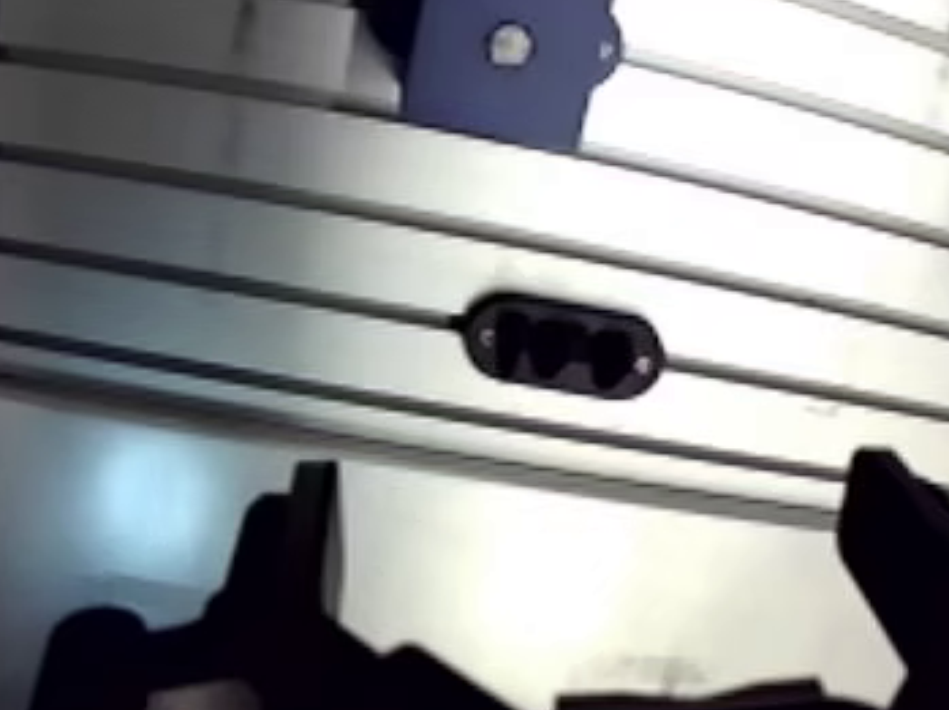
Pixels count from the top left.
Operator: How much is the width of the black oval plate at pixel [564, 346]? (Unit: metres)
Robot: 0.044 m
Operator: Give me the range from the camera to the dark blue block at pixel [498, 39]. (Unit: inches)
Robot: 15.6 in
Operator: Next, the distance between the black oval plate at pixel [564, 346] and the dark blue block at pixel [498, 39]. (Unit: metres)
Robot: 0.173 m
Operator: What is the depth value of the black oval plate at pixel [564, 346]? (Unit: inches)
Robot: 20.3 in
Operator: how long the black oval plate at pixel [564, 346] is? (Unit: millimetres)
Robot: 110 mm
